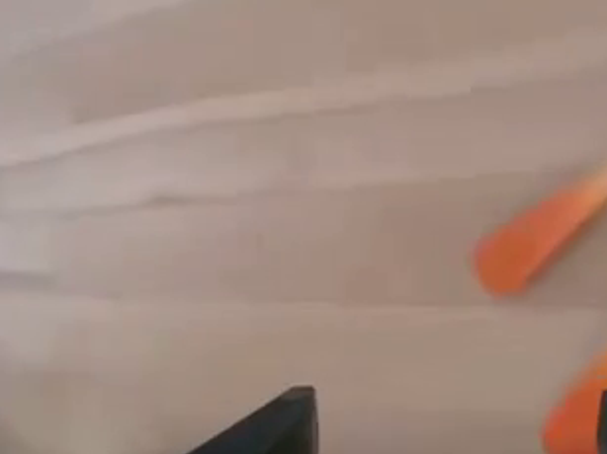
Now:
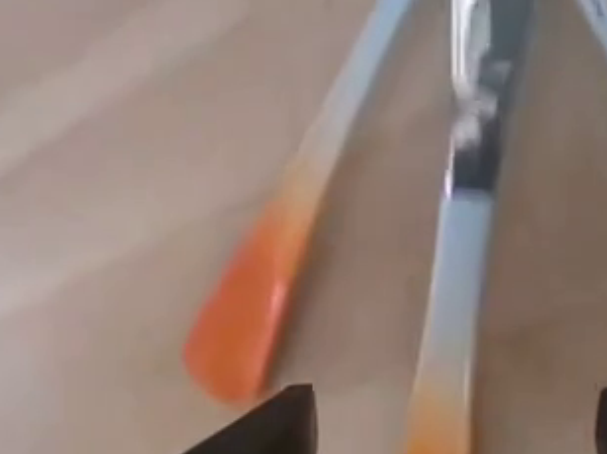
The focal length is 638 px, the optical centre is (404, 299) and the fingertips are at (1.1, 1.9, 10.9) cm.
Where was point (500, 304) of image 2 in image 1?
out of view
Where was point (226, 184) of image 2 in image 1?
[554, 158]
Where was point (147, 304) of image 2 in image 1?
[463, 213]
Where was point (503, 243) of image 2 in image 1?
out of view
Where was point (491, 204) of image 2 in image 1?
out of view
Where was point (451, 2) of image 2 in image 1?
out of view
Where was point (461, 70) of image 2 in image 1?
out of view
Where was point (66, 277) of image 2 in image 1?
[415, 177]
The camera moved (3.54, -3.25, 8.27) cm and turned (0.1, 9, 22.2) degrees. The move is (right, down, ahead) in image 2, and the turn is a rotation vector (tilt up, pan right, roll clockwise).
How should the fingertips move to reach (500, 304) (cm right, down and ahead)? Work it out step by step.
In image 1: out of view, so can't triangulate
Estimated depth ≈ 13.0 cm
Right of the camera = (x - centre x) * depth / focal length = (500 - 404) * 13.0 / 638 = 2.0 cm
Down from the camera = (y - centre y) * depth / focal length = (304 - 299) * 13.0 / 638 = 0.1 cm
From the fingertips = (right, down, depth) - fingertips = (2.0, 0.1, 13.0) - (1.1, 1.9, 10.9) = (0.9, -1.8, 2.1) cm
Would the fingertips close on that exact spot? no
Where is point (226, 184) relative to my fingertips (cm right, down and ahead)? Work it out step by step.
In image 1: (554, 158)
Lens distortion: small
Without the rotation = (554, 158) rotated by (-0.1, -9, -22.2) degrees = (391, 135)
Parallax in x = 391 - 226 = 165 px
Pixels from centre = 391 - 404 = -13 px
Depth = (focal length * move right - pixels from centre * move ahead) / parallax = (638 * 3.54 - (-13) * 8.27) / 165 = (2258.52 - (-107.51)) / 165 = 2366.03 / 165 = 14.3 cm
Right of the camera = (x - centre x) * depth / focal length = (226 - 404) * 14.3 / 638 = -4.0 cm
Down from the camera = (y - centre y) * depth / focal length = (184 - 299) * 14.3 / 638 = -2.6 cm
From the fingertips = (right, down, depth) - fingertips = (-4.0, -2.6, 14.3) - (1.1, 1.9, 10.9) = (-5.1, -4.5, 3.4) cm
Would the fingertips close on that exact spot? no
